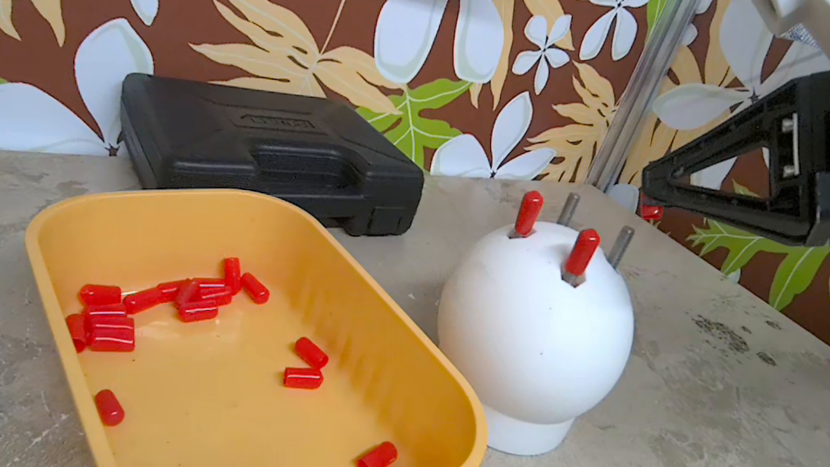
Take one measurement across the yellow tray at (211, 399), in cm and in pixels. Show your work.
Physical size: about 16.2 cm
Endpoints: (89, 442), (418, 328)
Apparent size = sqrt((418 - 89)^2 + (442 - 328)^2) = 348 px
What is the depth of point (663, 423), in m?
0.414
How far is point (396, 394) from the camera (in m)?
0.308
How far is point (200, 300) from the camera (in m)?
0.359
